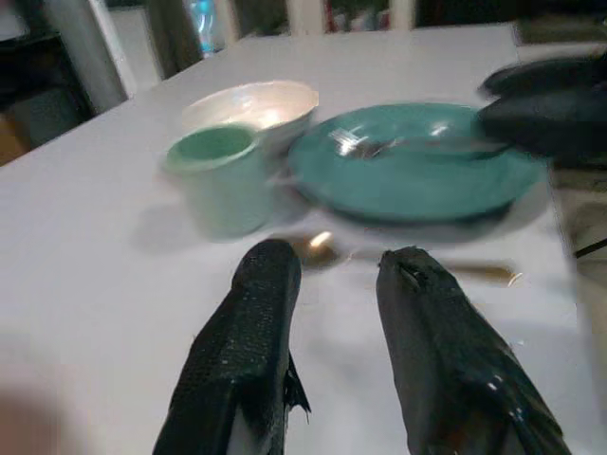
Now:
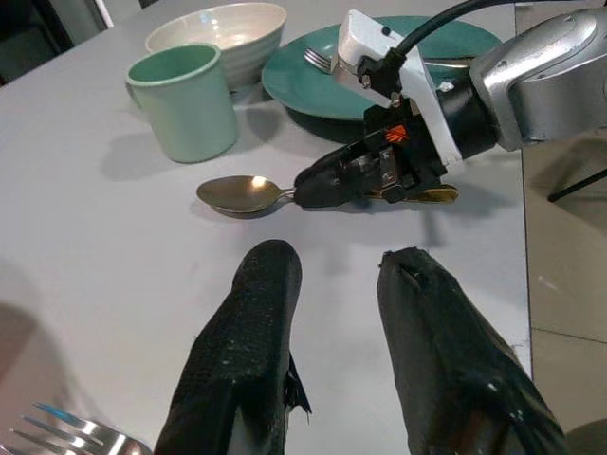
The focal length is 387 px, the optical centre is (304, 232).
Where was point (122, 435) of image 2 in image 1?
out of view
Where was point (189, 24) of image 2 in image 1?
[220, 101]
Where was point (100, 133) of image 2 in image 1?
[130, 204]
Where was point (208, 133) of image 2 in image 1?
[243, 212]
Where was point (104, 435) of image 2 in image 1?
out of view
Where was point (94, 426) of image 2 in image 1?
out of view
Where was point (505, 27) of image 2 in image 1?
hidden
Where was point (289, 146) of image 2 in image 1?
[323, 225]
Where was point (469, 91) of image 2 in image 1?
moved
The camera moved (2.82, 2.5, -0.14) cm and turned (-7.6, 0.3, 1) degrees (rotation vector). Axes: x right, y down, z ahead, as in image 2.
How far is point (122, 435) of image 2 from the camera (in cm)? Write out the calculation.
Same point in image 1: out of view, so can't triangulate
Depth by eye ≈ 19.0 cm
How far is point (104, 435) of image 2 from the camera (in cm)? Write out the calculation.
Same point in image 1: out of view, so can't triangulate
Depth by eye ≈ 19.1 cm
